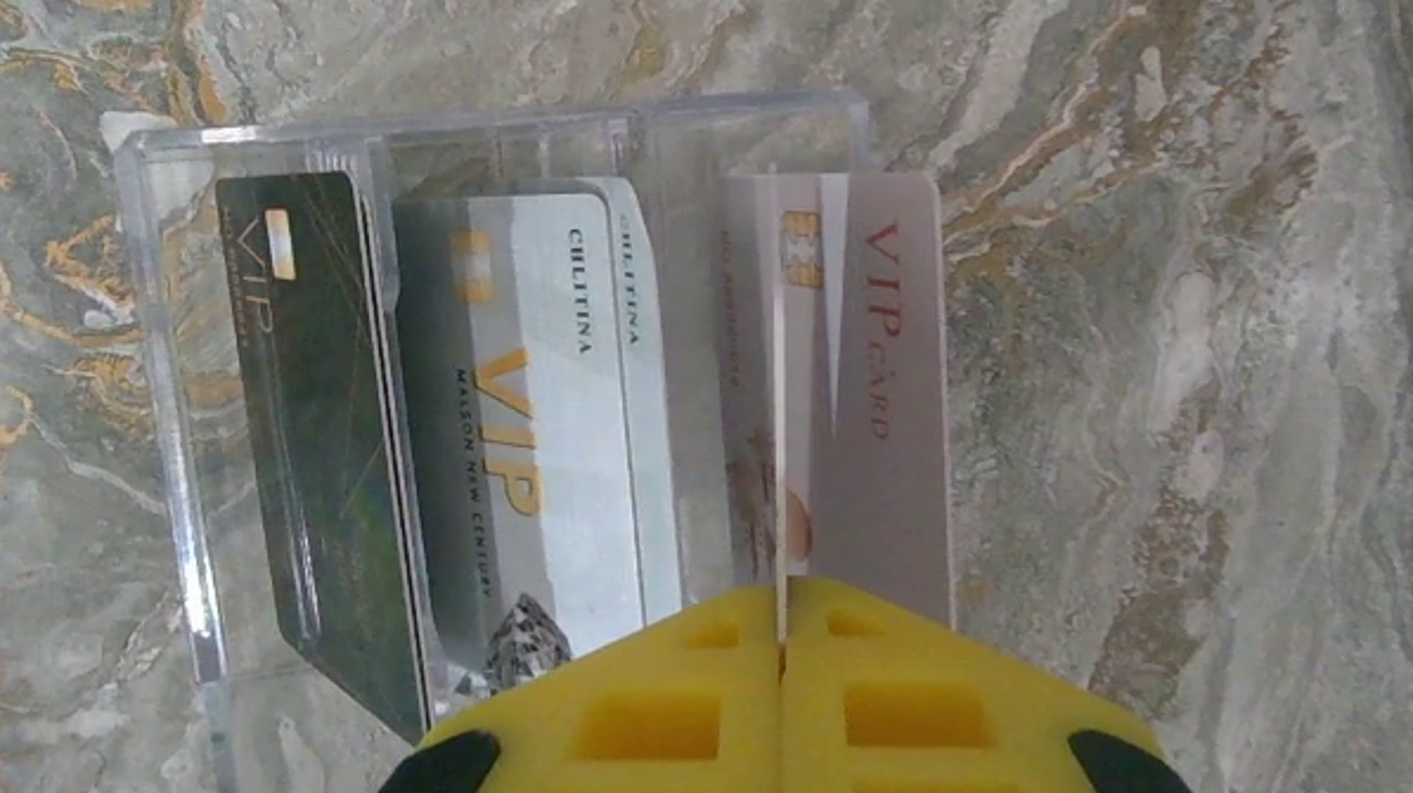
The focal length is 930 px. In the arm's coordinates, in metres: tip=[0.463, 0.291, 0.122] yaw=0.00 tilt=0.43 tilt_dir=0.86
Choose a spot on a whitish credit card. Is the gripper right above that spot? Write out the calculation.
Whitish credit card: pixel (507, 287)
Going straight down, the gripper lands at: (693, 492)
Gap right in the picture ≈ -0.023 m
Gap up in the picture ≈ 0.027 m
Picture right, in the arm's axes = (cos(yaw), sin(yaw)) = (cos(0.00), sin(0.00)) = (1.000, 0.000)
Picture up, in the arm's axes = (-sin(yaw), cos(yaw)) = (0.000, 1.000)
Move = gap right · picture right + gap up · picture up = -0.023 · (1.000, 0.000) + 0.027 · (0.000, 1.000) = (-0.023, 0.027) m
Goal = tip + move = (0.463, 0.291) + (-0.023, 0.027) = (0.440, 0.318) m
Length of the move = √((-0.023)² + 0.027²) = 0.035 m
Lined up (within 0.02 m)? 0.035 ≥ 0.02, so no
